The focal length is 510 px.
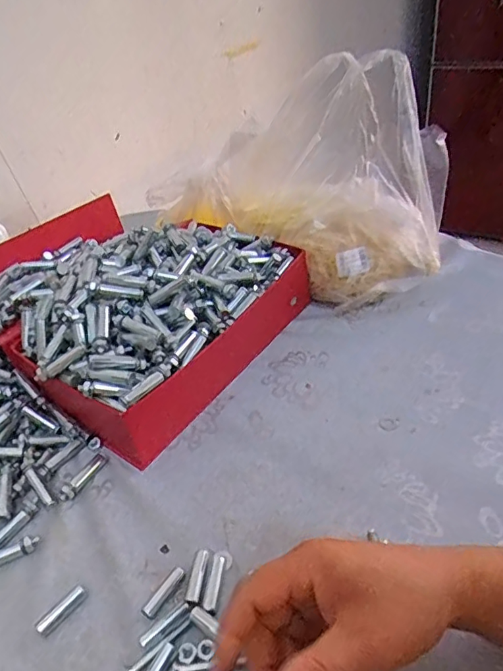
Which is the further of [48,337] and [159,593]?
[48,337]

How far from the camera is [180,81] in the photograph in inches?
39.36

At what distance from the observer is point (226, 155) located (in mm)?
655

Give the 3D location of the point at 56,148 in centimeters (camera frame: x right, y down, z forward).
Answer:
(-32.0, -30.6, 83.2)

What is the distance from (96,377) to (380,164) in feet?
1.344

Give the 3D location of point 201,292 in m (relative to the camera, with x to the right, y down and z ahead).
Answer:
(-0.053, -0.046, 0.547)

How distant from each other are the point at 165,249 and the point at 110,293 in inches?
3.92

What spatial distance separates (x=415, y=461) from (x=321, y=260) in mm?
252

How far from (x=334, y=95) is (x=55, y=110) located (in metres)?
0.470

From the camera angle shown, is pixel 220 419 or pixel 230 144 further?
pixel 230 144

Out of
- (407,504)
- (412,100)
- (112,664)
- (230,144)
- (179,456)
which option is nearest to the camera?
(112,664)

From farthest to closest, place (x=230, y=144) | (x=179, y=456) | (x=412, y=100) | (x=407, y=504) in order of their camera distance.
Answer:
(x=230, y=144), (x=412, y=100), (x=179, y=456), (x=407, y=504)

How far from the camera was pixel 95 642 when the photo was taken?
36.8cm

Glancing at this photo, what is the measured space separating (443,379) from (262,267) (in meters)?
0.235

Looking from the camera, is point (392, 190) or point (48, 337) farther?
point (392, 190)

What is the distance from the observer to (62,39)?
2.610ft

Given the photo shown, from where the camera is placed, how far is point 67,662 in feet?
1.184

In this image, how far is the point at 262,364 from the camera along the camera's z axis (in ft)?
1.899

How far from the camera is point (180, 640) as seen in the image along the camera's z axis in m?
0.355

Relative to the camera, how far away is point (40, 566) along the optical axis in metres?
0.415

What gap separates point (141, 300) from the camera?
0.503 m

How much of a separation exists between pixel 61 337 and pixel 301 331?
0.273m

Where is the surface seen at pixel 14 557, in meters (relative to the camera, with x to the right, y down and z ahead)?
(-0.196, 0.184, 0.420)
